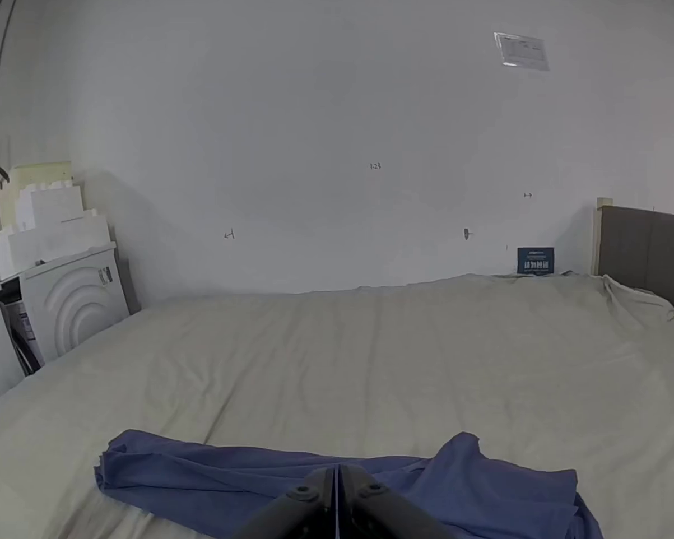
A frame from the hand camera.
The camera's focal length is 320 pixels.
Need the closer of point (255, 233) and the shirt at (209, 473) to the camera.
the shirt at (209, 473)
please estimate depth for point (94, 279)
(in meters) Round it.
approx. 1.17 m
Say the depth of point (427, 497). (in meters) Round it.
approx. 0.25 m
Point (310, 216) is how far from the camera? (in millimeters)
approx. 1287 mm
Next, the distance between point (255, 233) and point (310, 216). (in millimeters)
approx. 251 mm
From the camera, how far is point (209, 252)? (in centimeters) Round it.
approx. 138 cm
